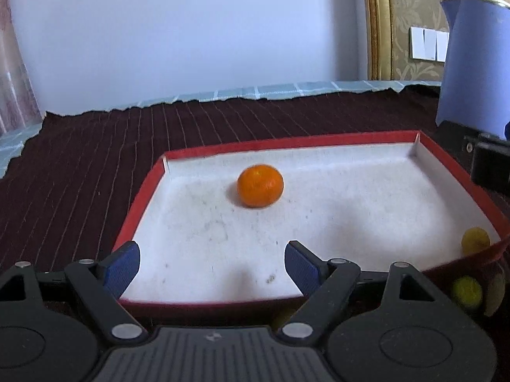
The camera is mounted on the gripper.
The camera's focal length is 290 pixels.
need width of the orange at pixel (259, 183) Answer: 4.3 centimetres
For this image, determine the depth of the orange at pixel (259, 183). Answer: 26.0 centimetres
